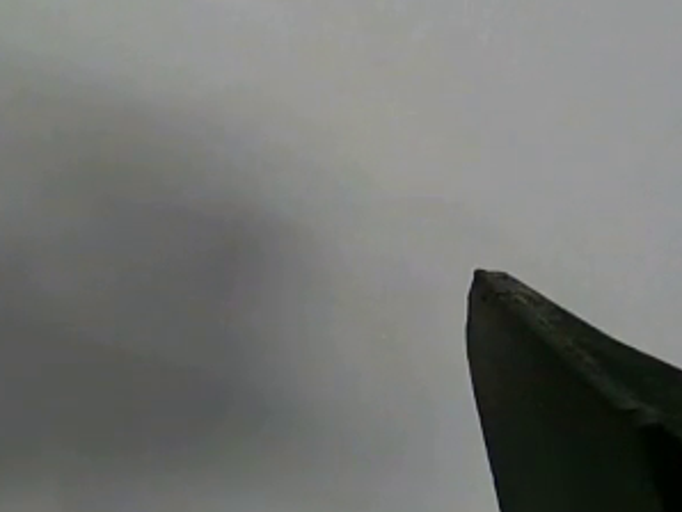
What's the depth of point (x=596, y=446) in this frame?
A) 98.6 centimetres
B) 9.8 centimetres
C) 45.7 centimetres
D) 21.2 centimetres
B) 9.8 centimetres
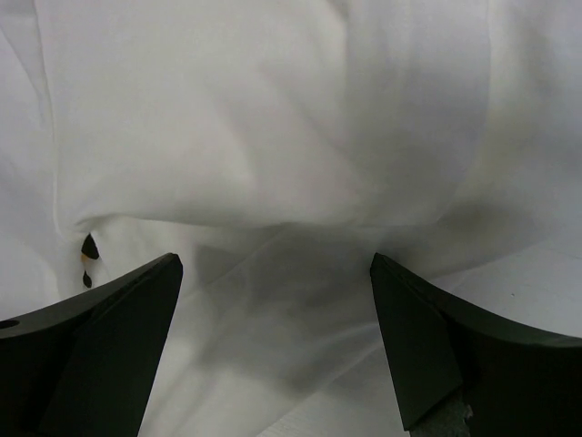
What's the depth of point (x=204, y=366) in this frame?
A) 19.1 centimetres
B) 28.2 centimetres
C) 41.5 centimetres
A) 19.1 centimetres
